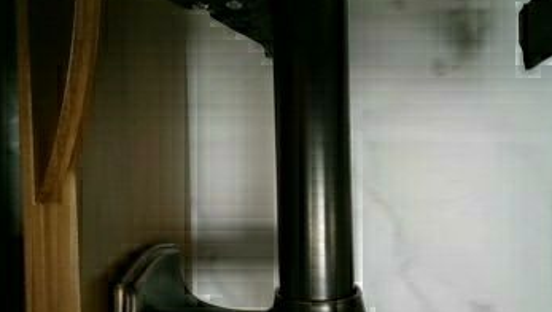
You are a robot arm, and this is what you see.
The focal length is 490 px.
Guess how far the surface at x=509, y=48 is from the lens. 20.5 cm.
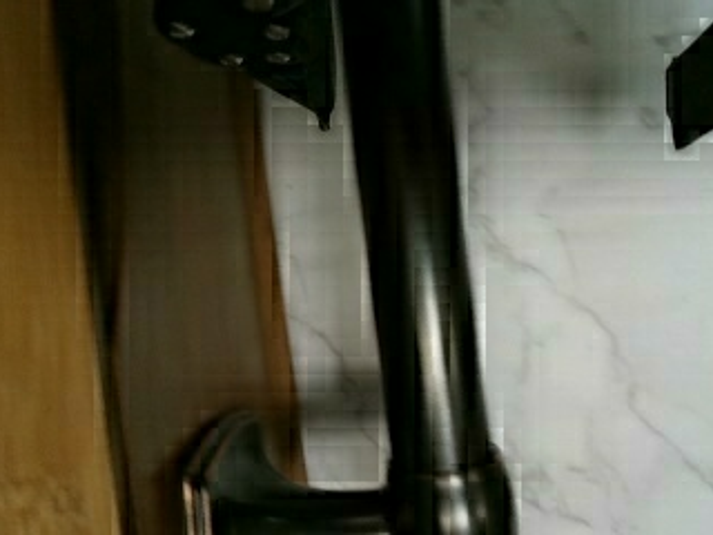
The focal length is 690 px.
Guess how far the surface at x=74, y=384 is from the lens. 9.9 cm.
